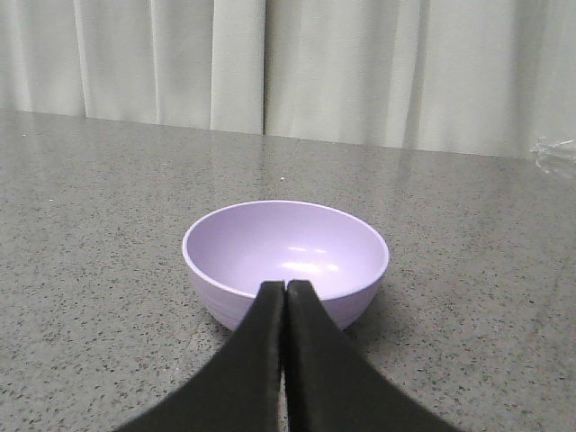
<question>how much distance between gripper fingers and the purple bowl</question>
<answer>My estimate: 22.4 centimeters.</answer>
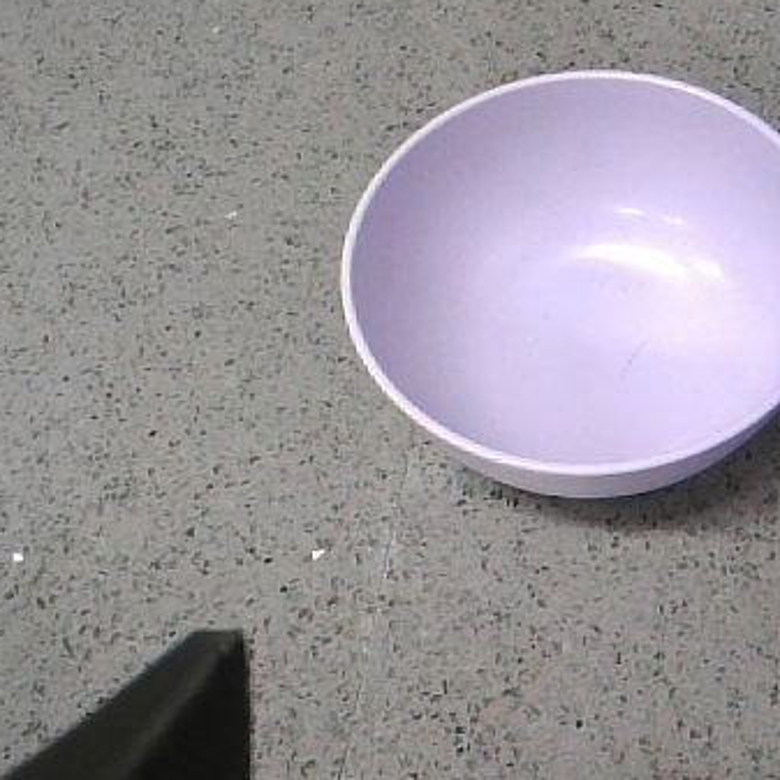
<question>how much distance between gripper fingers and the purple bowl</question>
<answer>My estimate: 25.4 centimeters.</answer>
